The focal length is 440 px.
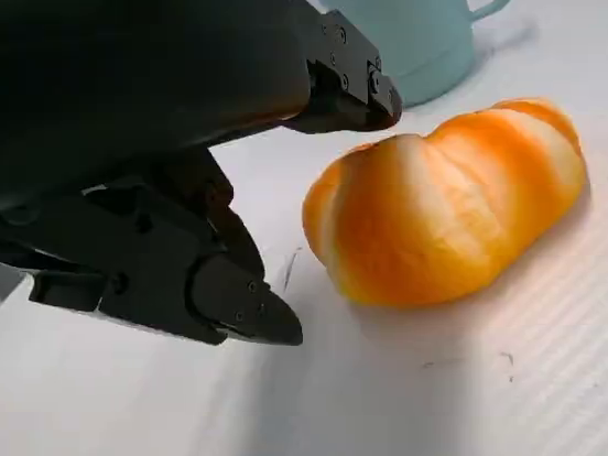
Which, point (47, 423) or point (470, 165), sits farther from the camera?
point (47, 423)

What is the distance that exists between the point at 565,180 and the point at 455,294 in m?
0.050

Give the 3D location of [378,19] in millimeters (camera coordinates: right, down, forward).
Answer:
(41, -117, 238)

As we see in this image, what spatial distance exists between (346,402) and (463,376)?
3.9 centimetres

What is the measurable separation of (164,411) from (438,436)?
0.124 m

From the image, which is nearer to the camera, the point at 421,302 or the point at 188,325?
the point at 188,325

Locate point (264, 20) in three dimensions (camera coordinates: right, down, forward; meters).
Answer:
(-0.007, -0.038, 0.078)

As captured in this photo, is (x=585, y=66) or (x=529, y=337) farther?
(x=585, y=66)

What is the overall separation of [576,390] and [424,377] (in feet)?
0.137

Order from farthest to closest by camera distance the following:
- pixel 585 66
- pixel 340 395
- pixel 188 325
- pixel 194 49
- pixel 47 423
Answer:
pixel 47 423, pixel 585 66, pixel 340 395, pixel 188 325, pixel 194 49

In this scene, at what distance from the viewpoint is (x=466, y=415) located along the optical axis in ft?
0.391

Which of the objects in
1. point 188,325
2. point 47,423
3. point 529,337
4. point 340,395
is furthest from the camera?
point 47,423

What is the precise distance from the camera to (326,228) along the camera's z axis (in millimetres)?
149

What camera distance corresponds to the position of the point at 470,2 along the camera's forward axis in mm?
371

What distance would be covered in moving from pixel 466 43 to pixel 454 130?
0.505 ft

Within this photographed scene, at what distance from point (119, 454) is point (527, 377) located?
0.166 m

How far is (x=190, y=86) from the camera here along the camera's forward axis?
6.6cm

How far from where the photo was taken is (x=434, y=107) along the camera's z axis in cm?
26.7

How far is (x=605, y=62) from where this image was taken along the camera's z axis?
206 mm

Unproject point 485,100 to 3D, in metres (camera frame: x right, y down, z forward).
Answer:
(0.102, -0.072, 0.241)

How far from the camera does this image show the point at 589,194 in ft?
0.499

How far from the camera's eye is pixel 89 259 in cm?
8.2

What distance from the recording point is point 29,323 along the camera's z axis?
37.8 cm
